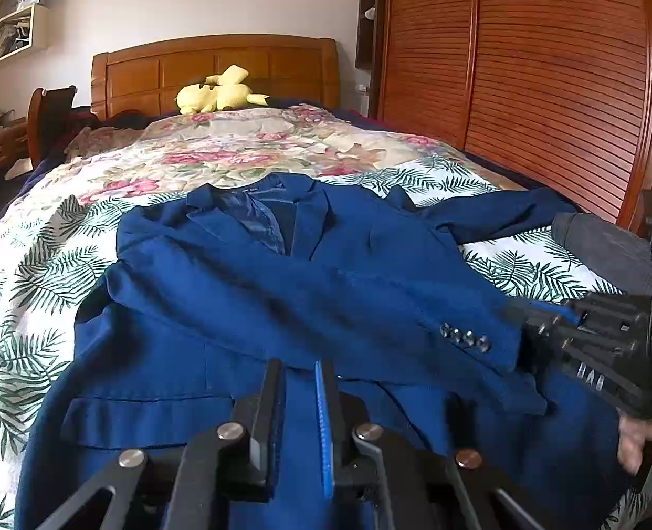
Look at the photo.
The front-to-back separation from point (364, 343) back to point (562, 143) is 0.416 m.
The image puts point (117, 114) at a depth of 1.320 m.
The scene depth at point (319, 28) is 1.652 m.
The range from the camera to point (498, 243) is 0.483 m.
The camera is separated from point (536, 120) by 0.749 m.
